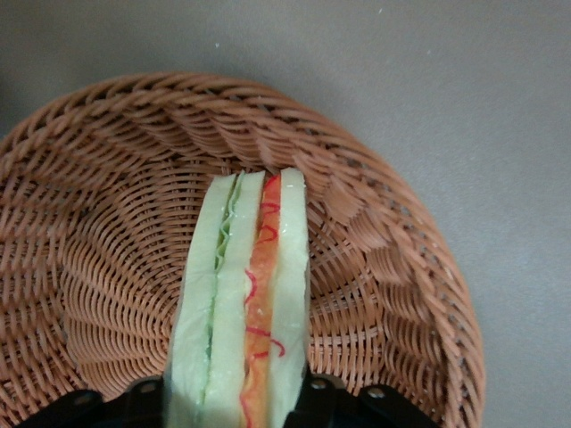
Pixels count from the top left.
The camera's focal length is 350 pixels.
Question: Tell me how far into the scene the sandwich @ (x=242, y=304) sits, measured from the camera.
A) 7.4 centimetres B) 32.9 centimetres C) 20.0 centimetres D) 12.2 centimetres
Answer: D)

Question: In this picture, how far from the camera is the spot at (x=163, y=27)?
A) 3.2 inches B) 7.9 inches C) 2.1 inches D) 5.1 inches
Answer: B)

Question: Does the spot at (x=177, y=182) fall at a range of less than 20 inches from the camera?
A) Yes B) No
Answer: A)

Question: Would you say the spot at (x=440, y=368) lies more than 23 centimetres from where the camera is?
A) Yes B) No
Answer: B)

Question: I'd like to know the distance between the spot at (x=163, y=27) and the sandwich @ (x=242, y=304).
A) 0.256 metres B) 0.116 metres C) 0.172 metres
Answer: C)

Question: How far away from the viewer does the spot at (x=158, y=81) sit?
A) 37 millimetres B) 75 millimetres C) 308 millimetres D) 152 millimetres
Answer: D)

